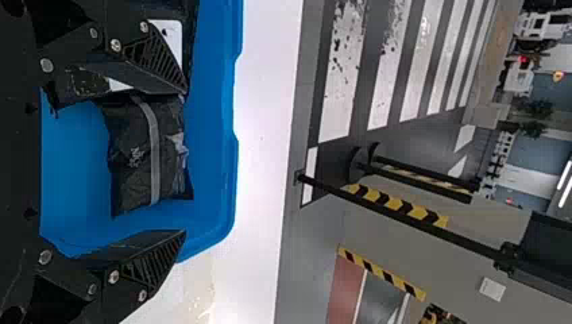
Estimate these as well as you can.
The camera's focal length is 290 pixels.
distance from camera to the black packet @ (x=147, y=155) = 0.27m
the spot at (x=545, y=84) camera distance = 9.94m
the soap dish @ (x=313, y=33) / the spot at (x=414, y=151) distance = No soap dish in this image
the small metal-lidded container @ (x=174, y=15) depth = Not visible
